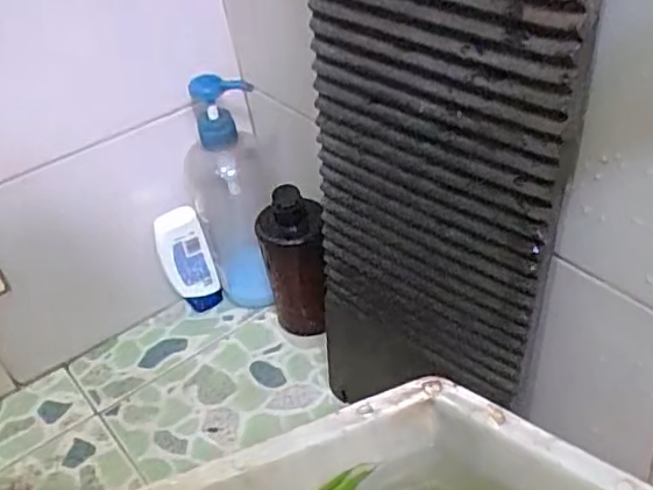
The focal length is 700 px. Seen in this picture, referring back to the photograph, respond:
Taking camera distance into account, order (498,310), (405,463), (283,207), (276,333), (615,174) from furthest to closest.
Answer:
(276,333), (283,207), (405,463), (498,310), (615,174)

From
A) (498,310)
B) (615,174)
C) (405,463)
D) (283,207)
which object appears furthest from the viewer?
(283,207)

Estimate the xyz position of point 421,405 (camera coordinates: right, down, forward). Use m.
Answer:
(0.073, 0.123, 0.523)

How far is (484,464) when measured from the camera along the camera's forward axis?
0.503 metres

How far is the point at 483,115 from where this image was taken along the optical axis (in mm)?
404

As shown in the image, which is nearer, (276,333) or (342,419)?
(342,419)

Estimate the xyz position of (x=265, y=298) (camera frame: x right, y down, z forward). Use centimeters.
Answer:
(-6.9, 6.2, 80.1)

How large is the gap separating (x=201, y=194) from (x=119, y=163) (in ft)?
0.295

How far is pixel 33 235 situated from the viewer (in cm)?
81.3

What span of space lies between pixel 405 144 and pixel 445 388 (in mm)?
190

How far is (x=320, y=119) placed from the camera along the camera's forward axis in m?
0.516

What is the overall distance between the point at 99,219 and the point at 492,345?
49.9cm

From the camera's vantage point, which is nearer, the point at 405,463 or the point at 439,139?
the point at 439,139

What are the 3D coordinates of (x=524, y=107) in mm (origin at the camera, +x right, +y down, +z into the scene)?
(109, -75, 384)

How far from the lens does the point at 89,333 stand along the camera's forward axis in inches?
35.02

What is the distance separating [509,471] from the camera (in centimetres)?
48.9

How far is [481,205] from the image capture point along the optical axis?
436 millimetres

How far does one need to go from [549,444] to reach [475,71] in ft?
0.865

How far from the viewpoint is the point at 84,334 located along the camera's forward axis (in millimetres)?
888

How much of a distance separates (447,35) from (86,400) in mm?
534

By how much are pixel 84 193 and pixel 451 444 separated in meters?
0.488

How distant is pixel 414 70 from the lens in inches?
16.87

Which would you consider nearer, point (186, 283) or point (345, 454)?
point (345, 454)
